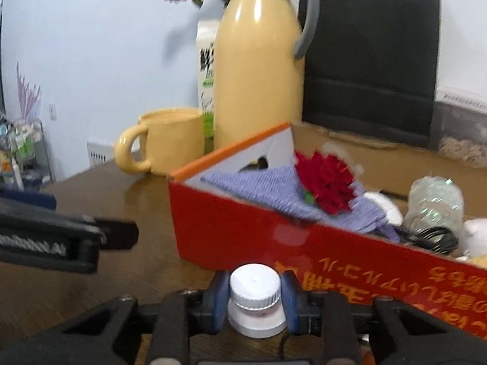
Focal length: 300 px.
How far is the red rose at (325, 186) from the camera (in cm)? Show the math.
Physical span ~ 4.0 cm
Opposite edges: (325, 156), (325, 211)
Span in pixels = 211 - 156 = 55 px
Distance from the camera = focal length * physical span / span in pixels = 300 * 4.0 / 55 = 21.8 cm
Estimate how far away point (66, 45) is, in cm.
101.6
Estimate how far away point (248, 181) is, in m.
0.217
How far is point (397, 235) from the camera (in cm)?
23.3
